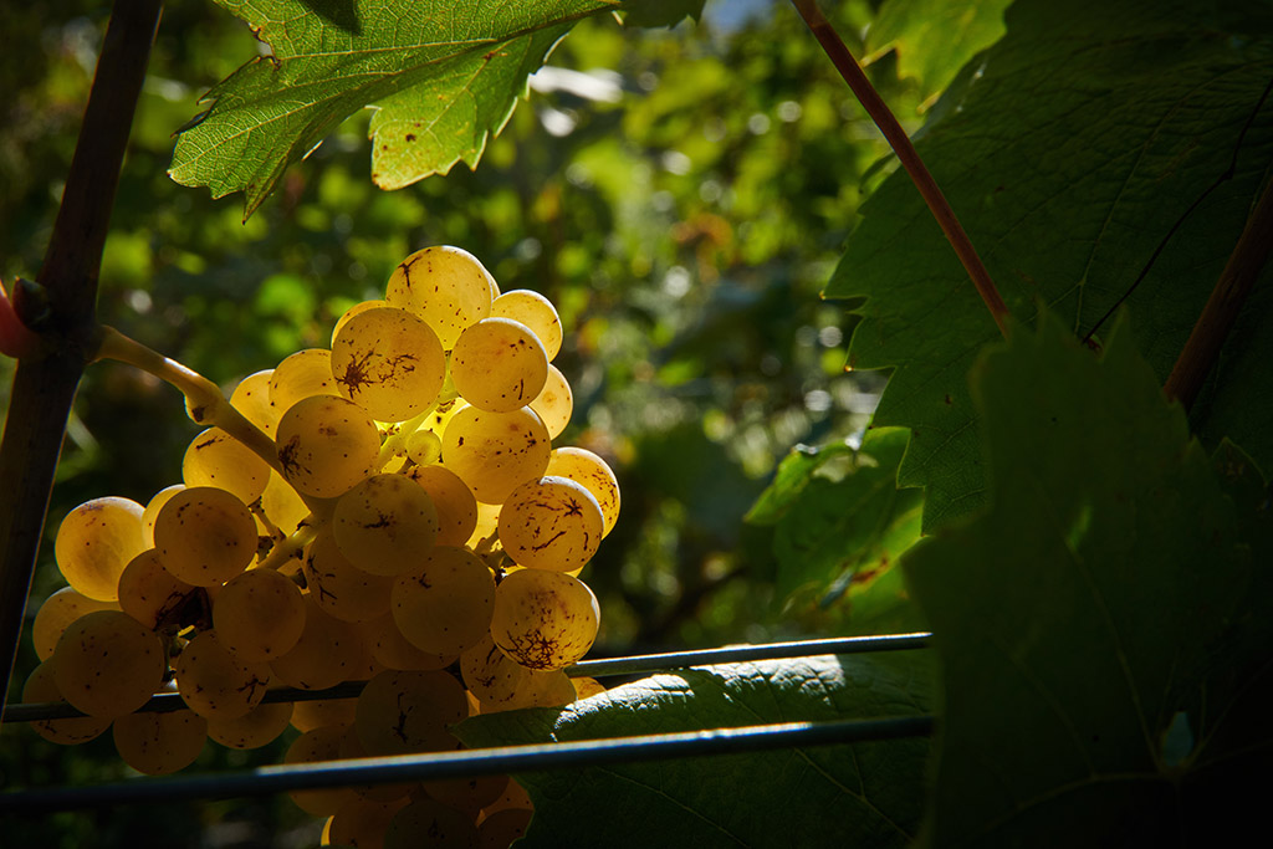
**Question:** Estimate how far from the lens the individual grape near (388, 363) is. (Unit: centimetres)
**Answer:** Around 15.5 centimetres.

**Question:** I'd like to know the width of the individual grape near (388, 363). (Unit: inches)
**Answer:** Around 0.5 inches.

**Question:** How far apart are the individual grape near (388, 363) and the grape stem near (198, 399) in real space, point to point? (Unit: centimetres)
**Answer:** Around 2.3 centimetres.

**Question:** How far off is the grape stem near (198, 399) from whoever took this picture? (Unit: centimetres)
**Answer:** Around 14.8 centimetres.

